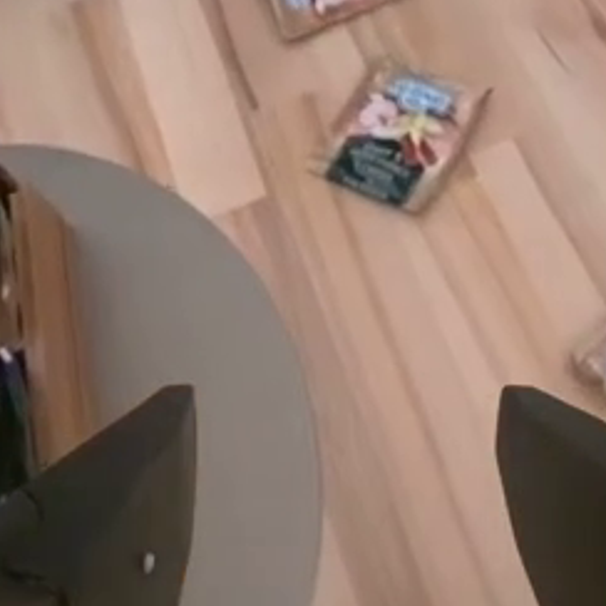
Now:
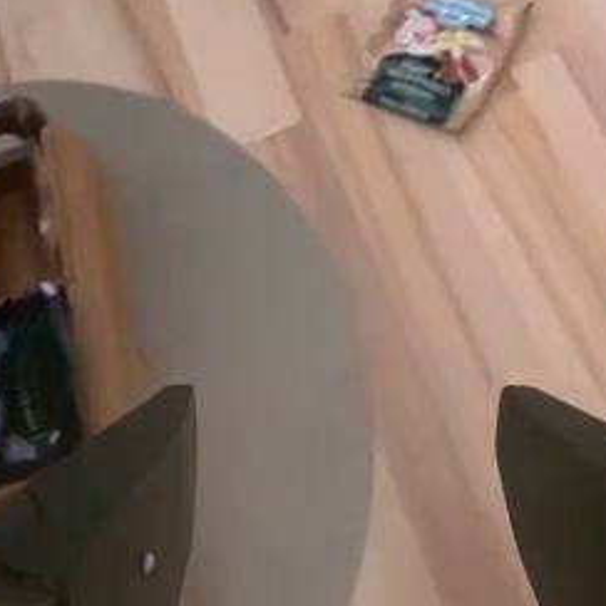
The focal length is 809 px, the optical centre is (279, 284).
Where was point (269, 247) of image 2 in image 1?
[228, 317]
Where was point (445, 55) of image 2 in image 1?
[406, 139]
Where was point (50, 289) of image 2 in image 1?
[7, 355]
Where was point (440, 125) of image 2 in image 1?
[399, 206]
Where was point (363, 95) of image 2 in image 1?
[326, 173]
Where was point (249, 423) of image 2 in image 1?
[200, 492]
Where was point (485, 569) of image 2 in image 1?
out of view
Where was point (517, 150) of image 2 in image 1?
[471, 233]
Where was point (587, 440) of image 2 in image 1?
on the gripper
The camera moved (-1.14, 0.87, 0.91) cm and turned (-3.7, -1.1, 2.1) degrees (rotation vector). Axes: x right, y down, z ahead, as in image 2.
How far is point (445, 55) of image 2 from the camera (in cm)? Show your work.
Match in image 1: (406, 139)
Lens distortion: small
With the camera's turn undone = (406, 139) rotated by (3.7, 1.1, -2.1) degrees = (417, 79)
Parallax in x = 417 − 445 = -28 px
Pixels from centre = 417 − 279 = 138 px
Depth = (focal length × move right − pixels from centre × move ahead) ÷ parallax = (809 × (-1.14) − 138 × 0.91) ÷ (-28) = (-922.26 − 125.58) ÷ (-28) = -1047.84 ÷ (-28) = 37.4 cm
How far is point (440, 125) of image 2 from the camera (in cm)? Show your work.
Match in image 1: (399, 206)
Lens distortion: small
With the camera's turn undone = (399, 206) rotated by (3.7, 1.1, -2.1) degrees = (412, 148)
Parallax in x = 412 − 440 = -28 px
Pixels from centre = 412 − 279 = 133 px
Depth = (focal length × move right − pixels from centre × move ahead) ÷ parallax = (809 × (-1.14) − 133 × 0.91) ÷ (-28) = (-922.26 − 121.03) ÷ (-28) = -1043.29 ÷ (-28) = 37.3 cm
